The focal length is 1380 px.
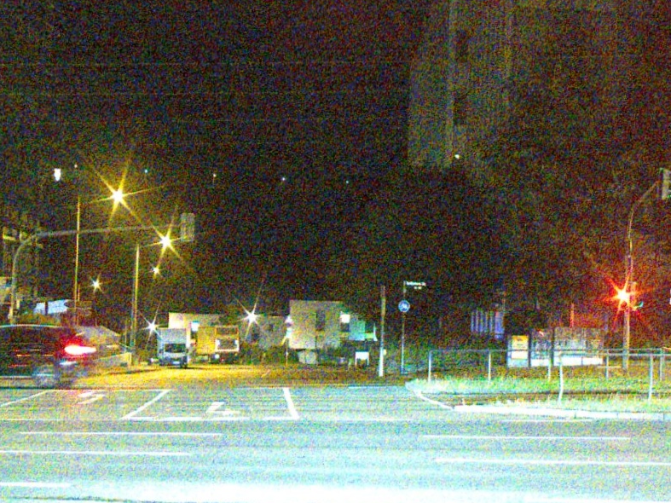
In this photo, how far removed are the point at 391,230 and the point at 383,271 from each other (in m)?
1.82

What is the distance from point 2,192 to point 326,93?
4250 centimetres

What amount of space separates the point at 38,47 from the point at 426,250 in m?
32.7

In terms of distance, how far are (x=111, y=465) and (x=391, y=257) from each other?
43.5 metres

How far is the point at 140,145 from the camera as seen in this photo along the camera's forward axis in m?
31.7

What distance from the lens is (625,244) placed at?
5124cm

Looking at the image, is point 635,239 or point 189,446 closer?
point 189,446

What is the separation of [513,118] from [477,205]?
21.0 feet

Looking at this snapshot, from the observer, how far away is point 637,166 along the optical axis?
52.1 meters

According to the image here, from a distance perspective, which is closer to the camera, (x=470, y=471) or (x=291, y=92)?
(x=470, y=471)

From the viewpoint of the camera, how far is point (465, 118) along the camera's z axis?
7900 centimetres

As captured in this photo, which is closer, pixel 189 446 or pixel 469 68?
pixel 189 446

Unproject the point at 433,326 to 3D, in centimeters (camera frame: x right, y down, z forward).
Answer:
(434, 317, 6071)

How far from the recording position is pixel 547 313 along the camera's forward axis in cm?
6313

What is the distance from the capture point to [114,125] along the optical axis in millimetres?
27933

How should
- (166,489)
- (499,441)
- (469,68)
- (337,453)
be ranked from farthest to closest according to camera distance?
(469,68)
(499,441)
(337,453)
(166,489)

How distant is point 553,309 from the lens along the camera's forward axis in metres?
63.3

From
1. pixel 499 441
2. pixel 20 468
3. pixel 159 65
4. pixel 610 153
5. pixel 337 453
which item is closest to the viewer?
pixel 20 468

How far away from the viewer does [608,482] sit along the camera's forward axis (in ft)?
48.2

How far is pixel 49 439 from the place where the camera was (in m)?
19.3

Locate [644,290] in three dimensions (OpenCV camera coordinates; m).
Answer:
(11.55, 1.37, 51.20)

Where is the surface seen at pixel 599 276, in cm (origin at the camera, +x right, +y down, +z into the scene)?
(989, 88, 5119)

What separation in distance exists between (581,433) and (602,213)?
32874 mm
